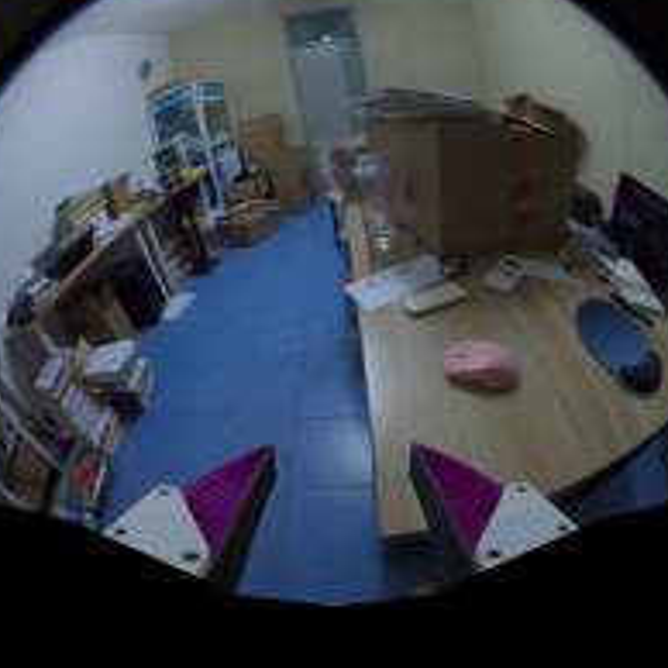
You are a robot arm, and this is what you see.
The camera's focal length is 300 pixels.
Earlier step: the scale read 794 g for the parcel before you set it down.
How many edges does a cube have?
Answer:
A cube has twelve edges.
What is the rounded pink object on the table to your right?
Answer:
It is a computer mouse.
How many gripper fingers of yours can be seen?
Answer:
Two fingers
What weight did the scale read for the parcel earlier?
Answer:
The scale read 794 g.
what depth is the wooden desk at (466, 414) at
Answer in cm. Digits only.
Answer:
34.4
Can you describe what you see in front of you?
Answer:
I see a cluttered office with a blue tiled floor, a wooden desk holding a large cardboard box and small items on the right, and shelves, boxes and stacked papers on the left.
